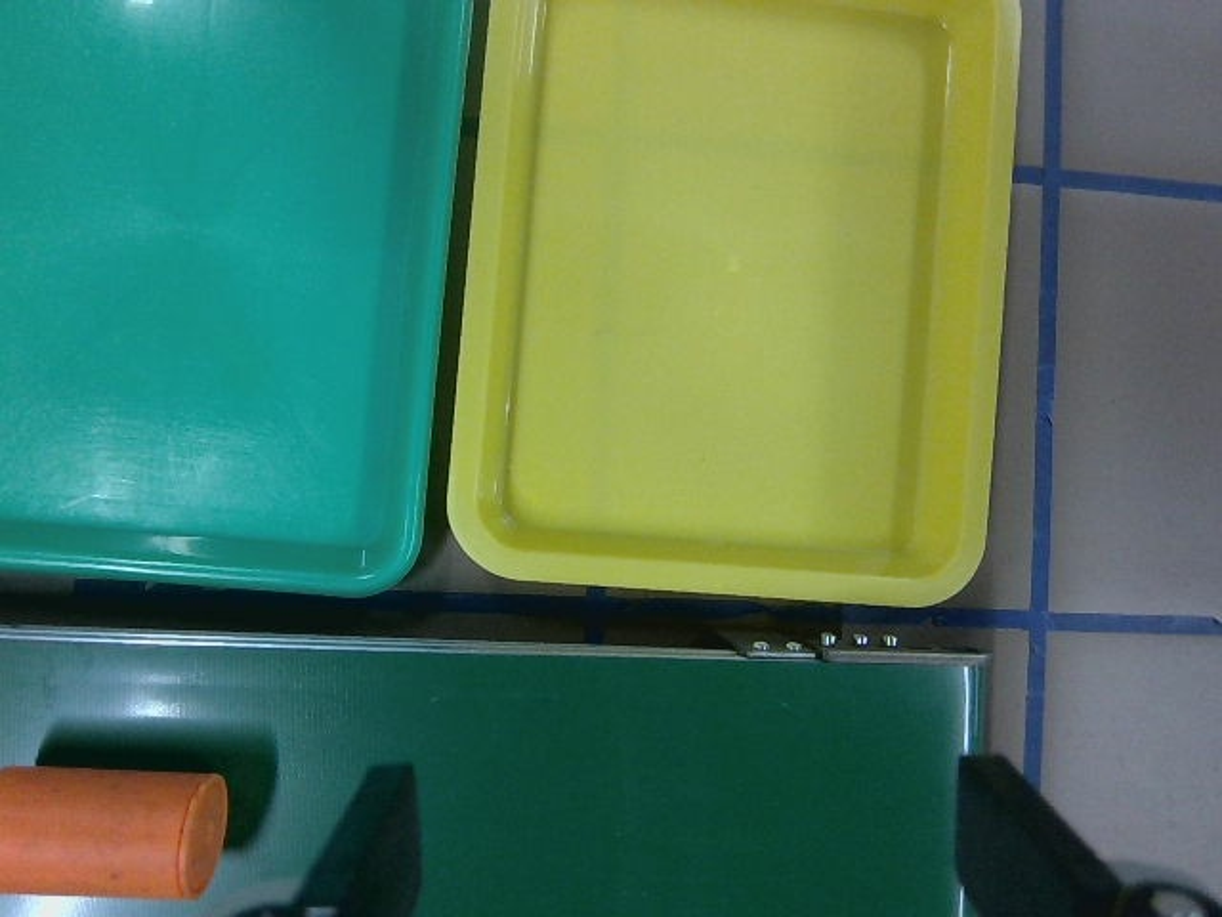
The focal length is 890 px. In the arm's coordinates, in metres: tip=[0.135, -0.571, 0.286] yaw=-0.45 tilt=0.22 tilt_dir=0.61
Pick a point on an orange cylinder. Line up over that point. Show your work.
Orange cylinder: at (83, 831)
Spot straight below the gripper: (580, 621)
Error right in the image ≈ -0.196 m
Error up in the image ≈ -0.065 m
Image right, in the arm's axes = (cos(yaw), sin(yaw)) = (cos(-0.45), sin(-0.45)) = (0.900, -0.435)
Image up, in the arm's axes = (-sin(yaw), cos(yaw)) = (0.435, 0.900)
Move = error right · image right + error up · image up = -0.196 · (0.900, -0.435) + (-0.065) · (0.435, 0.900) = (-0.205, 0.027) m
Goal = tip + move = (0.135, -0.571) + (-0.205, 0.027) = (-0.070, -0.544) m
Length of the move = √((-0.205)² + 0.027²) = 0.207 m
Lined up already (within 0.02 m)? 0.207 ≥ 0.02, so no
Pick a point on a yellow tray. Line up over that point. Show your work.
Yellow tray: at (732, 325)
Spot straight below the gripper: (580, 621)
Error right in the image ≈ 0.079 m
Error up in the image ≈ 0.148 m
Image right, in the arm's axes = (cos(yaw), sin(yaw)) = (cos(-0.45), sin(-0.45)) = (0.900, -0.435)
Image up, in the arm's axes = (-sin(yaw), cos(yaw)) = (0.435, 0.900)
Move = error right · image right + error up · image up = 0.079 · (0.900, -0.435) + 0.148 · (0.435, 0.900) = (0.135, 0.099) m
Goal = tip + move = (0.135, -0.571) + (0.135, 0.099) = (0.270, -0.472) m
Length of the move = √(0.135² + 0.099²) = 0.167 m
Lined up already (within 0.02 m)? 0.167 ≥ 0.02, so no
